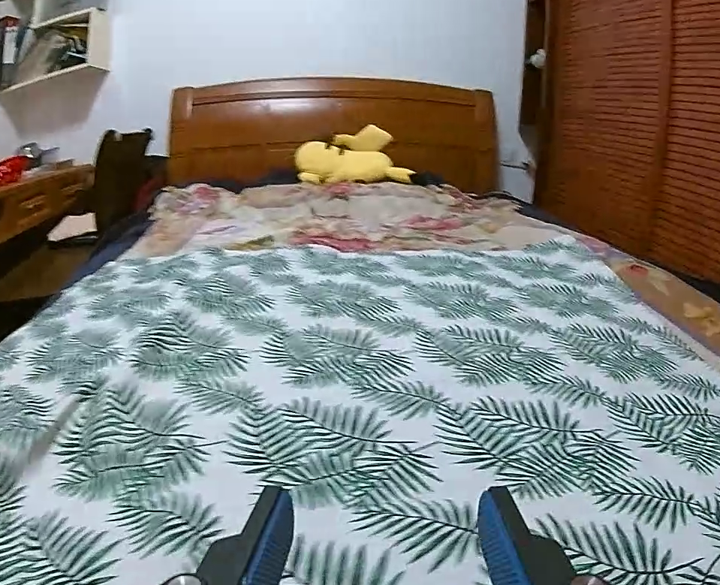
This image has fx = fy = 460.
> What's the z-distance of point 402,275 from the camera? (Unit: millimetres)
Somewhere near 906 mm.
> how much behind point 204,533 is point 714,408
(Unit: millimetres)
Close to 161 mm.
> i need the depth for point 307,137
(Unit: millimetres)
Approximately 1918 mm.
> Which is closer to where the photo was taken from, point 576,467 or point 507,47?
Point 576,467 is nearer.
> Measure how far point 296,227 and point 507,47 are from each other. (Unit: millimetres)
Around 1527 mm, point to point.
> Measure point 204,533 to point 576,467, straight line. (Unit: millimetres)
331 mm or so.
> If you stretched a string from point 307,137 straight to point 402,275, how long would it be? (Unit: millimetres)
They're about 1241 mm apart.
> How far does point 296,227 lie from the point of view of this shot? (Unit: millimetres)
Depth: 1349 mm.
